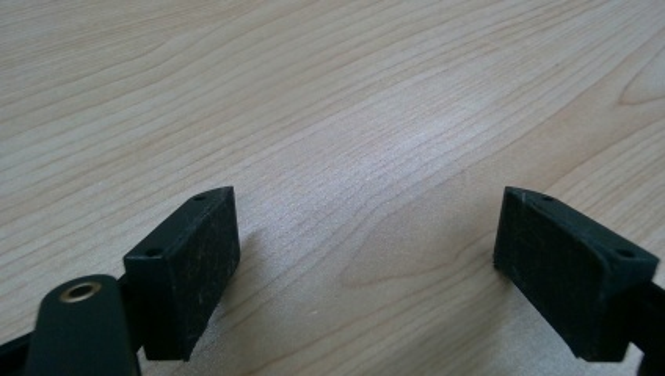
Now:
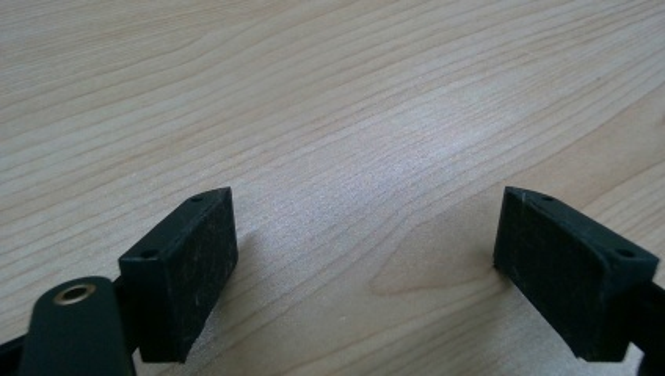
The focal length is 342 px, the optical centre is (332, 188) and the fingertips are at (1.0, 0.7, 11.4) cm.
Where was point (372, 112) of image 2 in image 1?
[338, 107]
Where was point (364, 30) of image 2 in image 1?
[329, 28]
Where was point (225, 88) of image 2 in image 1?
[191, 92]
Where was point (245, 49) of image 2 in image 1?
[210, 52]
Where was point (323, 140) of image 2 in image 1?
[290, 138]
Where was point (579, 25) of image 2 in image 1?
[537, 14]
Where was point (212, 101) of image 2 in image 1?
[178, 105]
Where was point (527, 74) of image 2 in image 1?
[489, 63]
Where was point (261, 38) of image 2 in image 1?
[226, 40]
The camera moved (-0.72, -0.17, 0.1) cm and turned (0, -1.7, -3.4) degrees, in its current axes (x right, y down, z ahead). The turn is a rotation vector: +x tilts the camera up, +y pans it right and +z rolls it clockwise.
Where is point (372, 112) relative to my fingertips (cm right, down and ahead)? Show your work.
In image 1: (338, 107)
Lens distortion: small
With the camera's turn undone = (338, 107) rotated by (0, 1.7, 3.4) degrees = (353, 108)
Shift in x = 353 - 372 = -19 px
Pixels from centre = 353 - 332 = 21 px
Depth = (focal length * move right - pixels from centre * move ahead) / shift = (342 * (-0.72) - 21 * 0.1) / (-19) = (-246.24 - 2.1) / (-19) = -248.34 / (-19) = 13.1 cm
Right of the camera = (x - centre x) * depth / focal length = (372 - 332) * 13.1 / 342 = 1.5 cm
Down from the camera = (y - centre y) * depth / focal length = (112 - 188) * 13.1 / 342 = -2.9 cm
Offset = (right, down, depth) - fingertips = (1.5, -2.9, 13.1) - (1.0, 0.7, 11.4) = (0.5, -3.6, 1.7) cm
Between the fingers? no
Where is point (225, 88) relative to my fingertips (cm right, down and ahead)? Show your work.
In image 1: (191, 92)
Lens distortion: small
With the camera's turn undone = (191, 92) rotated by (0, 1.7, 3.4) degrees = (209, 85)
Shift in x = 209 - 225 = -16 px
Pixels from centre = 209 - 332 = -123 px
Depth = (focal length * move right - pixels from centre * move ahead) / shift = (342 * (-0.72) - (-123) * 0.1) / (-16) = (-246.24 - (-12.3)) / (-16) = -233.94 / (-16) = 14.6 cm
Right of the camera = (x - centre x) * depth / focal length = (225 - 332) * 14.6 / 342 = -4.6 cm
Down from the camera = (y - centre y) * depth / focal length = (88 - 188) * 14.6 / 342 = -4.3 cm
Offset = (right, down, depth) - fingertips = (-4.6, -4.3, 14.6) - (1.0, 0.7, 11.4) = (-5.6, -5.0, 3.2) cm
Between the fingers? no
